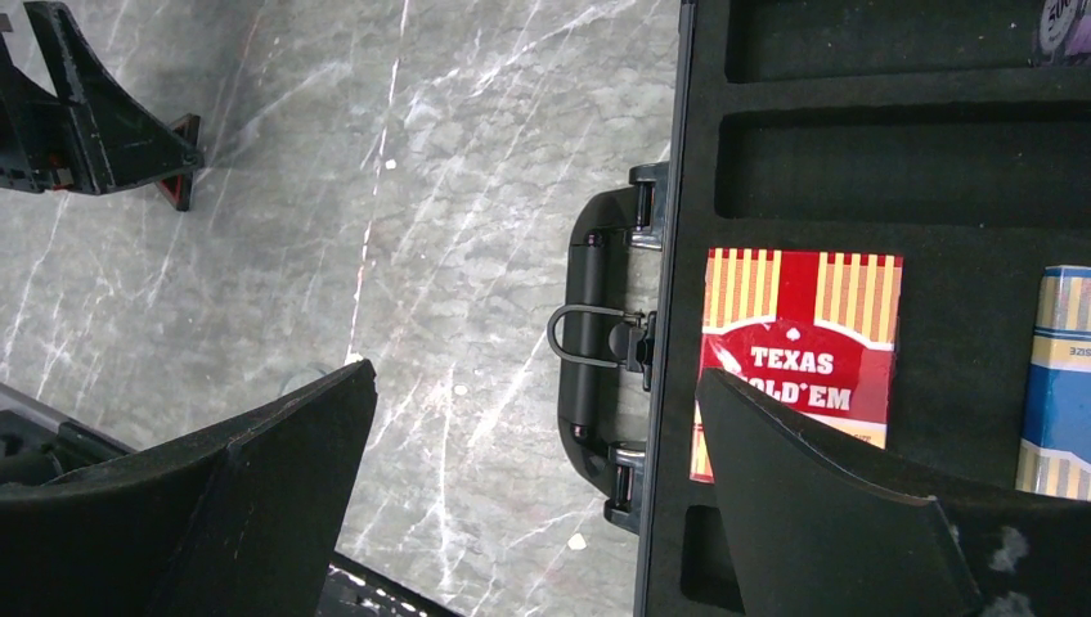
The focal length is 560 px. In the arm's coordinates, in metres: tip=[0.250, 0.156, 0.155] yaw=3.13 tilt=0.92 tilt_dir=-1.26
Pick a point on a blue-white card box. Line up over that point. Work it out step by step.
Blue-white card box: pixel (1062, 387)
Going straight down, the gripper lands at: (629, 347)
Offset right in the picture ≈ 0.142 m
Offset up in the picture ≈ -0.008 m
Picture right, in the arm's axes = (cos(yaw), sin(yaw)) = (cos(3.13), sin(3.13)) = (-1.000, 0.012)
Picture up, in the arm's axes = (-sin(yaw), cos(yaw)) = (-0.012, -1.000)
Move = offset right × picture right + offset up × picture up = 0.142 × (-1.000, 0.012) + (-0.008) × (-0.012, -1.000) = (-0.142, 0.010) m
Goal = tip + move = (0.250, 0.156) + (-0.142, 0.010) = (0.108, 0.166) m
Length of the move = √((-0.142)² + 0.010²) = 0.142 m
Lined up before the move (within 0.02 m)? 0.142 ≥ 0.02, so no
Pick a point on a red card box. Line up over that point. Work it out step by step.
Red card box: pixel (798, 347)
Going straight down, the gripper lands at: (629, 347)
Offset right in the picture ≈ 0.065 m
Offset up in the picture ≈ 0.003 m
Picture right, in the arm's axes = (cos(yaw), sin(yaw)) = (cos(3.13), sin(3.13)) = (-1.000, 0.012)
Picture up, in the arm's axes = (-sin(yaw), cos(yaw)) = (-0.012, -1.000)
Move = offset right × picture right + offset up × picture up = 0.065 × (-1.000, 0.012) + 0.003 × (-0.012, -1.000) = (-0.065, -0.002) m
Goal = tip + move = (0.250, 0.156) + (-0.065, -0.002) = (0.185, 0.154) m
Length of the move = √((-0.065)² + (-0.002)²) = 0.065 m
Lined up before the move (within 0.02 m)? 0.065 ≥ 0.02, so no
